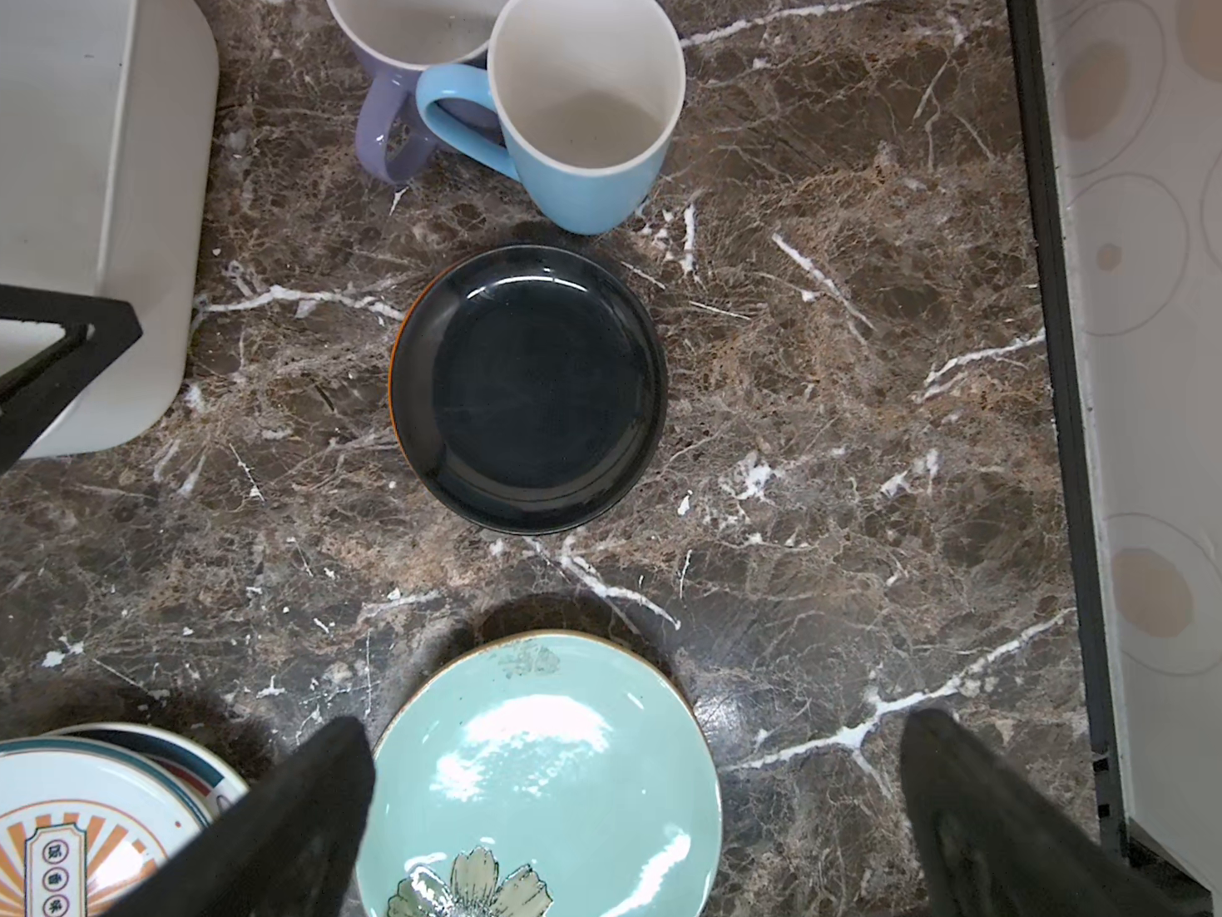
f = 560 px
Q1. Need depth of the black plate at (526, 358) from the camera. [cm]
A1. 32.4 cm

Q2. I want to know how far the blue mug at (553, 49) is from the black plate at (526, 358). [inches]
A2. 5.7 in

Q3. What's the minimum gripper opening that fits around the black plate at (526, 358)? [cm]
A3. 15.1 cm

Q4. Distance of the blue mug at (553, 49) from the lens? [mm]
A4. 263 mm

